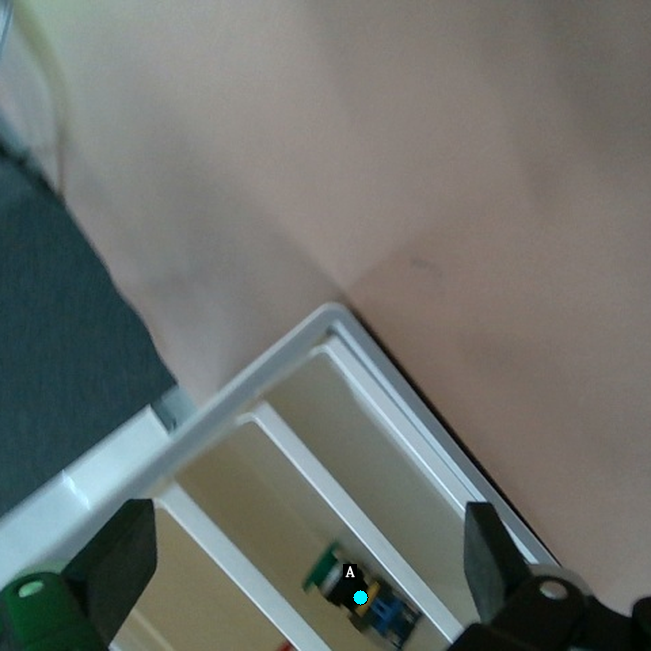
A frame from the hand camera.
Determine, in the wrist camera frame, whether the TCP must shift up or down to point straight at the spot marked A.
That's a move down.
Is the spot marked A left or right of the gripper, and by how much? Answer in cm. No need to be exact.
Something like 2 cm to the right.
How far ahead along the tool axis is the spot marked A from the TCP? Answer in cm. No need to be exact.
About 18 cm along the axis.
